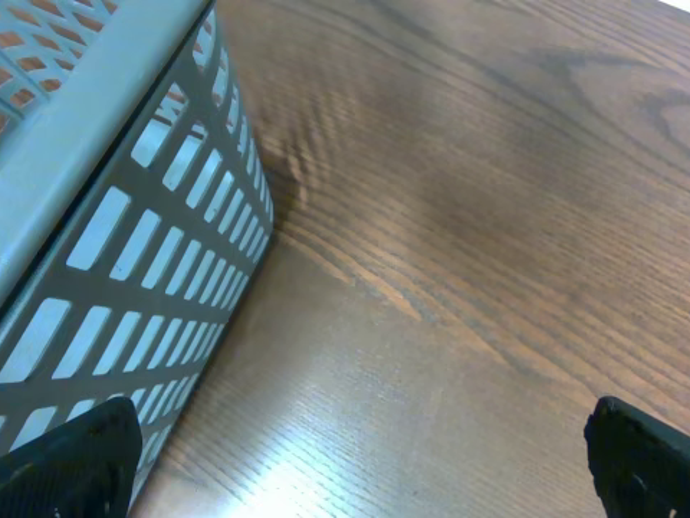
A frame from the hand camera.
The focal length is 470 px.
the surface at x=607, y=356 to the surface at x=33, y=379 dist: 35.5 cm.
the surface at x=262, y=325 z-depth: 37.2 cm.
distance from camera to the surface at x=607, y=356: 34.3 cm.
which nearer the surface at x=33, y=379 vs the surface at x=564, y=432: The surface at x=33, y=379.
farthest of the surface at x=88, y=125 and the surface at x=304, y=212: The surface at x=304, y=212.
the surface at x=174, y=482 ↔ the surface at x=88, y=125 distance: 32.5 cm.
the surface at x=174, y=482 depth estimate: 35.3 cm.
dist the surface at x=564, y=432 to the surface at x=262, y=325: 24.0 cm.
